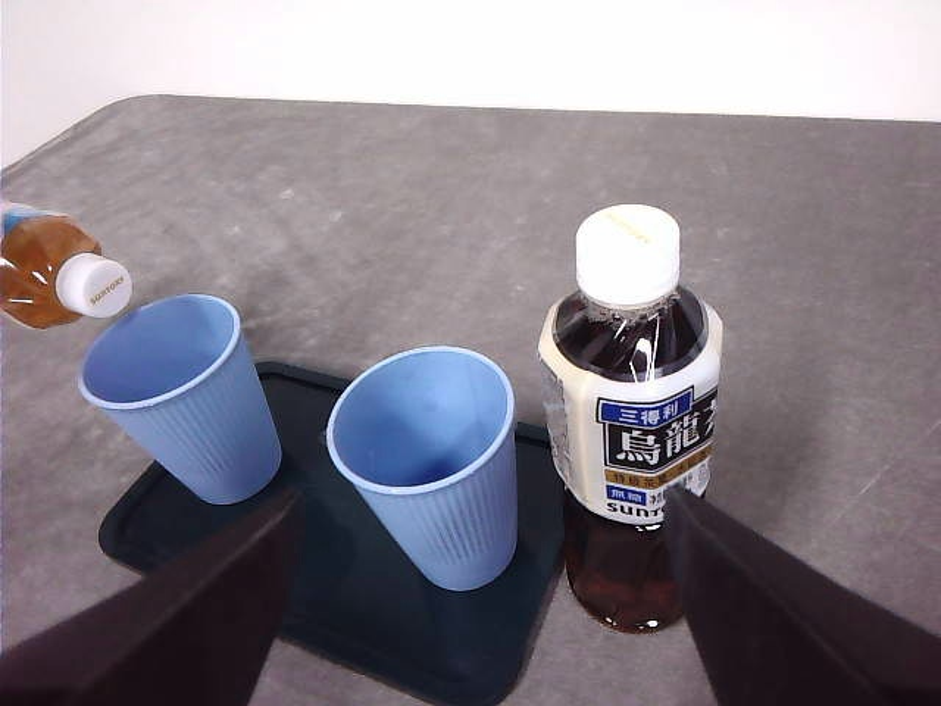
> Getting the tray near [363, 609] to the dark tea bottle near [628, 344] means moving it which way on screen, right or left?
right
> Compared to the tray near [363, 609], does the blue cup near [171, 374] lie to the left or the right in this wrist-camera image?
left
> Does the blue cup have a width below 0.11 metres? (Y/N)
Y
